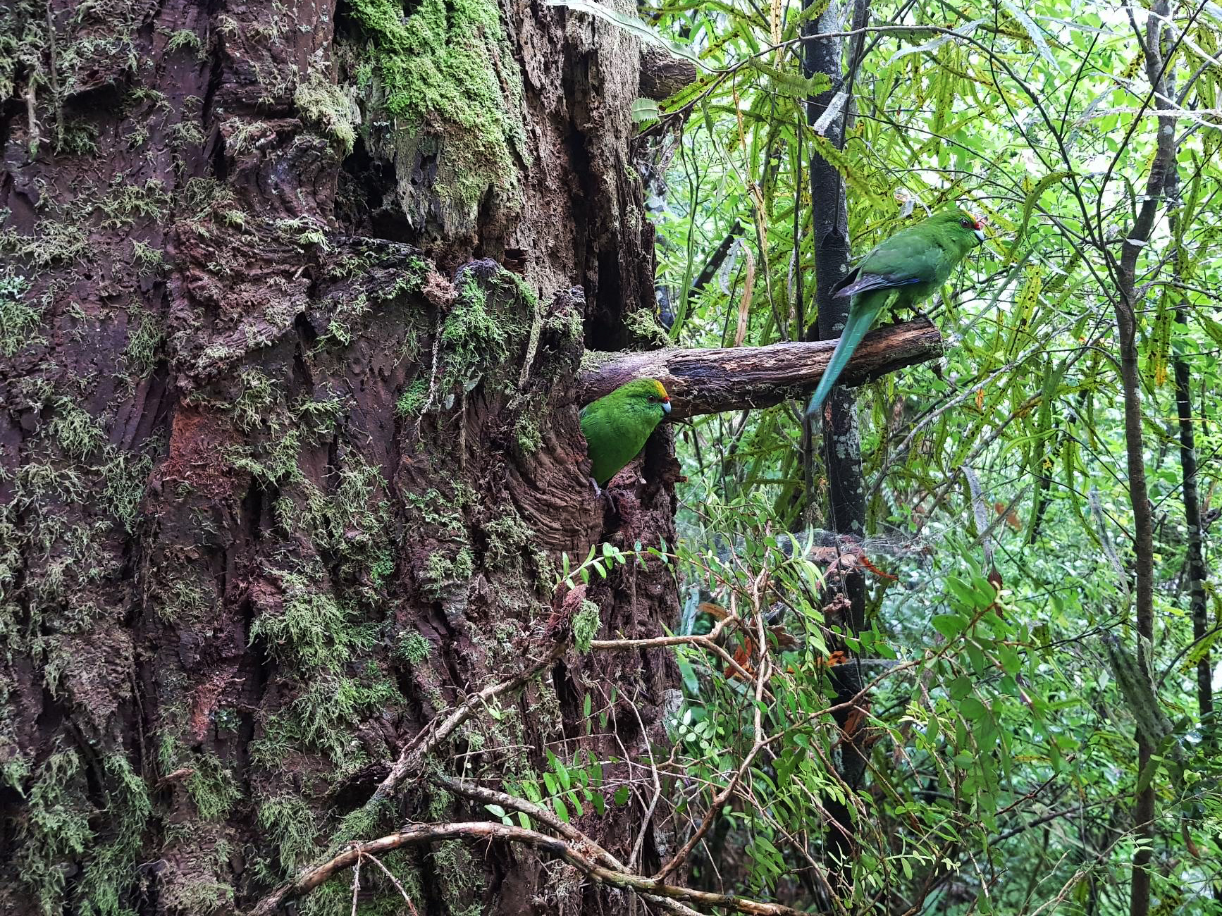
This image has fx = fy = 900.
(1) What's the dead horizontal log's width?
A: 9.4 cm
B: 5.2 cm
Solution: B
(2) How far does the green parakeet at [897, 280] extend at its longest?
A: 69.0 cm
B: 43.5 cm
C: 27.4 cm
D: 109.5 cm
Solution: C
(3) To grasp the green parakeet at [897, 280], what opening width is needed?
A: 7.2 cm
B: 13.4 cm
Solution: A
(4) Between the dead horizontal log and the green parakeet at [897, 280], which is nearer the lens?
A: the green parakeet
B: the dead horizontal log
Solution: B
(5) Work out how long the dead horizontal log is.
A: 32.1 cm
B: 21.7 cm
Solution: A
